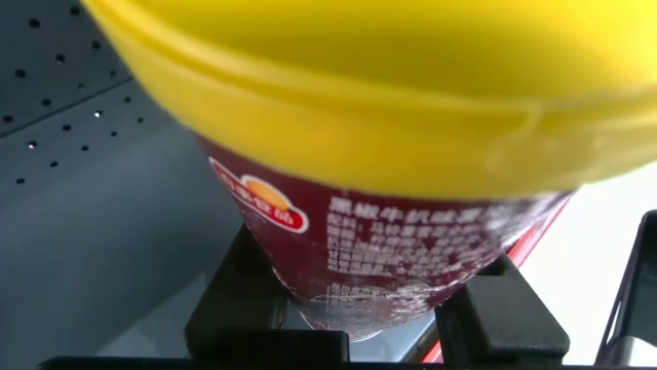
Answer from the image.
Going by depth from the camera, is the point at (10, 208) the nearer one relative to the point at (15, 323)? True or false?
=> False.
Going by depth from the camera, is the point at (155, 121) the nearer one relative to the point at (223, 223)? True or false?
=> False.
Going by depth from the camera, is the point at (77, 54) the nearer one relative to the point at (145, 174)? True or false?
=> True.
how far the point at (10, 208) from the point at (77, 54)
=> 5.3 inches.
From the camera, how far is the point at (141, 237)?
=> 10.2 inches.
